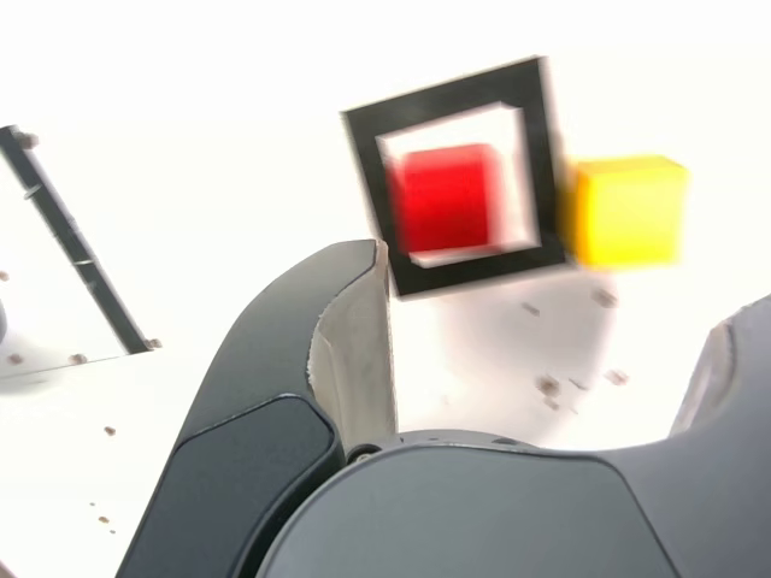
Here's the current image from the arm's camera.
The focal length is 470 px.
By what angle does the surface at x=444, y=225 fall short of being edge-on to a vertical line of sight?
89°

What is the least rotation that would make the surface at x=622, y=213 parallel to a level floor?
2°

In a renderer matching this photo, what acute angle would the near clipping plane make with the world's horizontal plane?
29°

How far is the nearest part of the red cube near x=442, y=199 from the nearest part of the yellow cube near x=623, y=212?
3.6 cm

